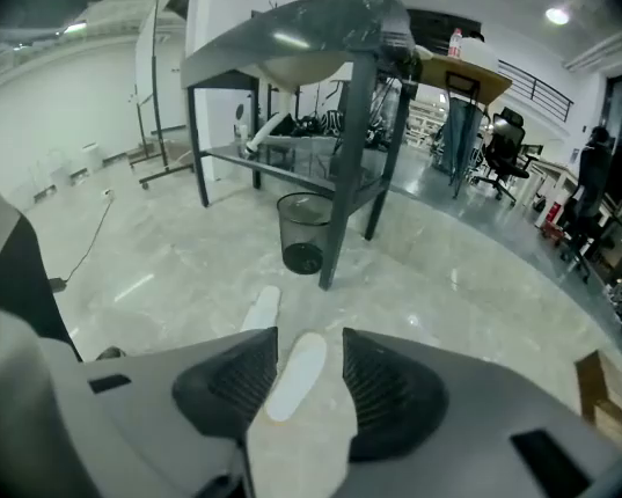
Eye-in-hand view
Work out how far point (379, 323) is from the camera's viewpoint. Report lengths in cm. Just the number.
56.3

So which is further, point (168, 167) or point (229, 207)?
point (168, 167)

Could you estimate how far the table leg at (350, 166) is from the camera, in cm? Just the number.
36.1

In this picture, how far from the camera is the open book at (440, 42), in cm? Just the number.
not in this picture

